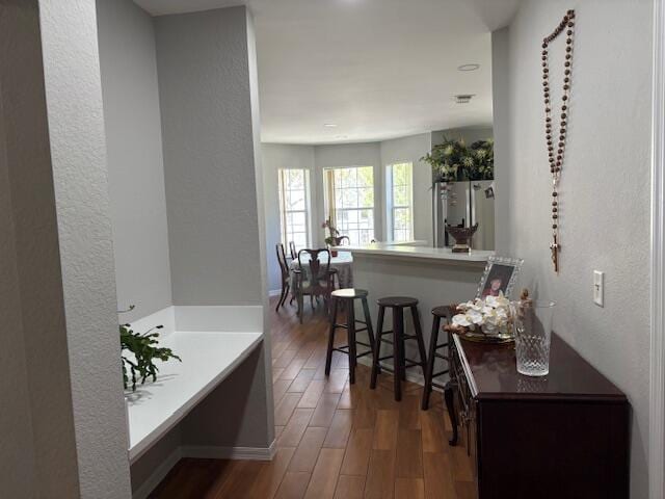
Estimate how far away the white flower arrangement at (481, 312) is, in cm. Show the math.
Edges: (450, 320), (512, 319)
True size ≈ 25.5 cm
Apparent size = sqrt((512 - 450)^2 + (320 - 319)^2) = 62 px
Focal length ≈ 510 px
Depth = focal length * true size / apparent size = 510 * 25.5 / 62 = 209.8 cm
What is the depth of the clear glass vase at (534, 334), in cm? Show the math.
Edges: (533, 301), (527, 376)
True size ≈ 25.5 cm
Apparent size = sqrt((533 - 527)^2 + (376 - 301)^2) = 75 px
Depth = focal length * true size / apparent size = 510 * 25.5 / 75 = 173.4 cm
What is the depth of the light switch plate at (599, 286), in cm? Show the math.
Edges: (598, 270), (598, 306)
True size ≈ 11.5 cm
Apparent size = 306 - 270 = 36 px
Depth = focal length * true size / apparent size = 510 * 11.5 / 36 = 162.9 cm
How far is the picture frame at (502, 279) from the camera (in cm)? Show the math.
Edges: (496, 255), (483, 297)
True size ≈ 22.2 cm
Apparent size = sqrt((496 - 483)^2 + (297 - 255)^2) = 44 px
Depth = focal length * true size / apparent size = 510 * 22.2 / 44 = 257.3 cm
